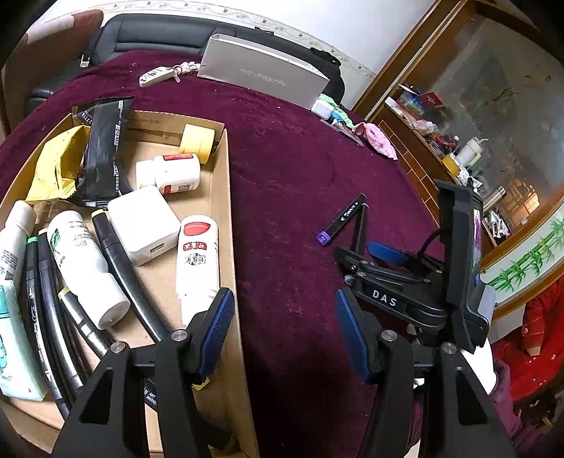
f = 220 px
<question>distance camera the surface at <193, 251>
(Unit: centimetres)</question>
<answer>13.3</answer>
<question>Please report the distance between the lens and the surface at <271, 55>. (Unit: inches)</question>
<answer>13.8</answer>
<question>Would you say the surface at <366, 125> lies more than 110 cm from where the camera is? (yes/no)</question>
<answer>No.</answer>
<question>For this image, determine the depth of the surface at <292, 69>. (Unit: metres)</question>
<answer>0.385</answer>
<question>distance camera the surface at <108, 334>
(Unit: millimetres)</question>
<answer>95</answer>
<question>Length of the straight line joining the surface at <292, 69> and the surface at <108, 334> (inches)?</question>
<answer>20.5</answer>
